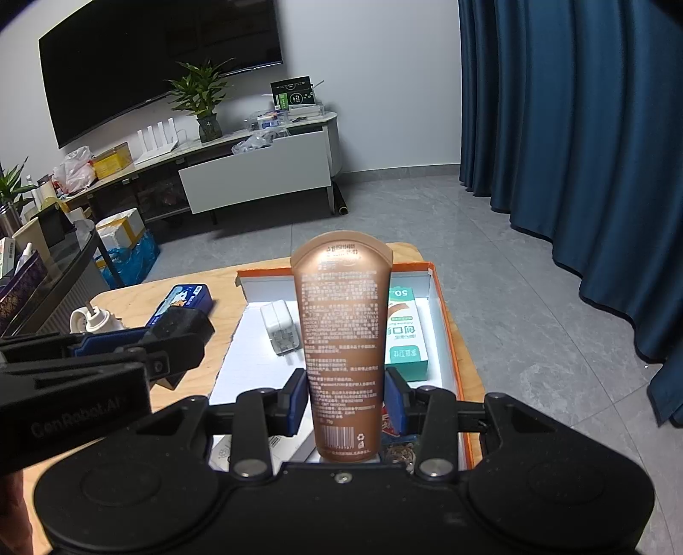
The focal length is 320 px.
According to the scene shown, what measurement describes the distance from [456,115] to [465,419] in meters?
1.78

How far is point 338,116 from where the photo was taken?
1.42 metres

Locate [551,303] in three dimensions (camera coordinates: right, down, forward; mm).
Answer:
(648, 10, 842)

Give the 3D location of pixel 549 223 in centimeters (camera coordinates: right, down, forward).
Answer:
(80.3, -30.0, 103.5)

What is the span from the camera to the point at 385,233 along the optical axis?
123.9 cm

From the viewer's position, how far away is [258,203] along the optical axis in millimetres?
1592

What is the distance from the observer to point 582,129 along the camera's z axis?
0.68 meters

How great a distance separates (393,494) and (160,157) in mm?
1580

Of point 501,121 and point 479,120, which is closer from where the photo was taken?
point 501,121

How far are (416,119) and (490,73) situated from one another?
50.0cm

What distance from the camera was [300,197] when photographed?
1.58 meters

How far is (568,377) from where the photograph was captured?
2.097ft

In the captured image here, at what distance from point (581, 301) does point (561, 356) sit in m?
0.28

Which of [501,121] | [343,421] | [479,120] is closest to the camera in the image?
[343,421]

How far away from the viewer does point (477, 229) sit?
1.21 m

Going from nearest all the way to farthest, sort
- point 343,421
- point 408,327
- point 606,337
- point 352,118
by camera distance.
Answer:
point 343,421 → point 408,327 → point 606,337 → point 352,118

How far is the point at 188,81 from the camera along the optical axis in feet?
3.26

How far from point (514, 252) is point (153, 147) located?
1736 mm

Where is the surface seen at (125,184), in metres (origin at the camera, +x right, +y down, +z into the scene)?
(-1.011, -0.536, 1.147)

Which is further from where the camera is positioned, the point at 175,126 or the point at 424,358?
the point at 175,126

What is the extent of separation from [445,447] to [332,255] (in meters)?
0.09

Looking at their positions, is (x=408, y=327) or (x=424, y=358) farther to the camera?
(x=408, y=327)

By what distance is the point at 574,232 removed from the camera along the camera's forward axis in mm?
852
